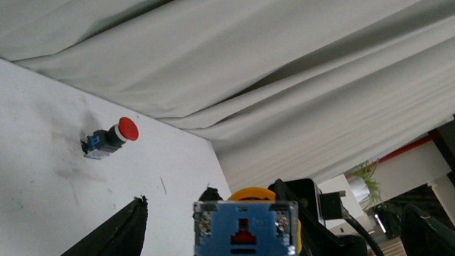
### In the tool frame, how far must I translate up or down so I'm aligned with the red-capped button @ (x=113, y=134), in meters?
Down by 0.141 m.

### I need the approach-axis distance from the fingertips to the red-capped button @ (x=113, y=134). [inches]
Around 11.7 in.

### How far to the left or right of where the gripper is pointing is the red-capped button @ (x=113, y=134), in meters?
Left by 0.193 m.

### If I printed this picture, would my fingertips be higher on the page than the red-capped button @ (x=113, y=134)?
No.

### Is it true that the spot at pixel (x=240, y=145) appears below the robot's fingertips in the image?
No.

